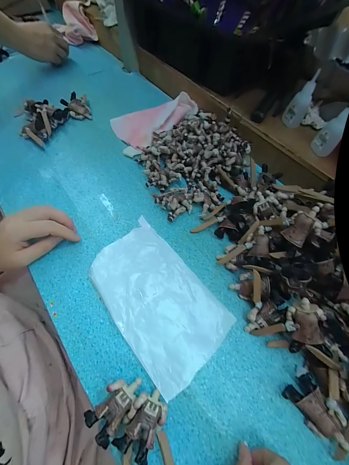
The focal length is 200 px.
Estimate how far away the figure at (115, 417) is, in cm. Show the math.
Edge pixels: (139, 378), (99, 446)
Physical span ≈ 8.2 cm
Span in pixels = √((139 - 99)² + (446 - 378)²) = 79 px
Distance = focal length × physical span / span in pixels = 200 × 8.2 / 79 = 20.8 cm
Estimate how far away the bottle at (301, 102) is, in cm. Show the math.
Edge pixels: (320, 68), (286, 126)
Physical span ≈ 11.2 cm
Span in pixels = √((320 - 286)² + (126 - 68)²) = 67 px
Distance = focal length × physical span / span in pixels = 200 × 11.2 / 67 = 33.4 cm
